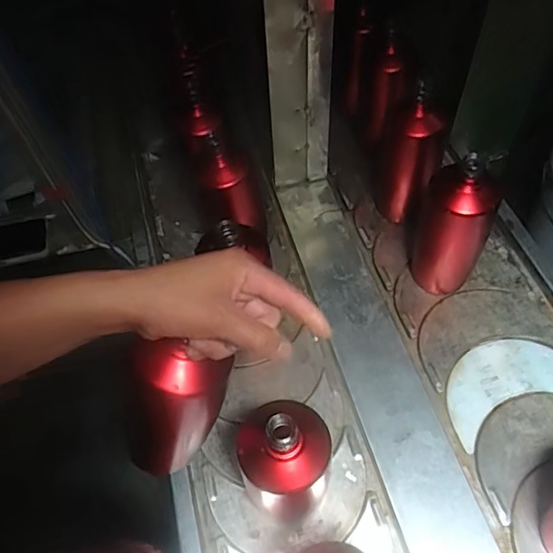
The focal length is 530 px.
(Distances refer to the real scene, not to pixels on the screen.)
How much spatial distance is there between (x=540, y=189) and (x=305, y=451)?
115.4cm

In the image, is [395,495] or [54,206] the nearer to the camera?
[395,495]

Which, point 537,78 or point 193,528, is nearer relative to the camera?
point 193,528

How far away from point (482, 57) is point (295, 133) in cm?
27.4

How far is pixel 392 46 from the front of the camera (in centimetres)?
71.2

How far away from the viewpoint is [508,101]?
31.46 inches

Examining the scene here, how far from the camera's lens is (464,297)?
0.706 meters

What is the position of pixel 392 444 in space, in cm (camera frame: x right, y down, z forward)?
(13.0, 18.8, 59.5)

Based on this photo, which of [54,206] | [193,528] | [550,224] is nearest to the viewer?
[193,528]

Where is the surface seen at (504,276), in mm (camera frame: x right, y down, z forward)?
(304, -1, 710)

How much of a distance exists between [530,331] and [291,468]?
0.397 metres

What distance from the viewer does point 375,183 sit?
0.799m

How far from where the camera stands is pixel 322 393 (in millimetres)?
641

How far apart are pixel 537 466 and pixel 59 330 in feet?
1.690

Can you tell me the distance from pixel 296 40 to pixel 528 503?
570mm

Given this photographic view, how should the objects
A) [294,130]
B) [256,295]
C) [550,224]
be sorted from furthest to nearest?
[550,224] → [294,130] → [256,295]

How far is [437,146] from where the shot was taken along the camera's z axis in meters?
0.671

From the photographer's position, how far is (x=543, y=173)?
1313 millimetres

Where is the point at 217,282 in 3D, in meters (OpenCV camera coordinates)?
(-0.040, 0.004, 0.357)

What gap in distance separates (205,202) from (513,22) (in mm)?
472

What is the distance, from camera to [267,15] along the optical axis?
1.942ft

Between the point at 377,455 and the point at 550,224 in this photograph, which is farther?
the point at 550,224

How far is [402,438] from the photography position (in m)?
0.598
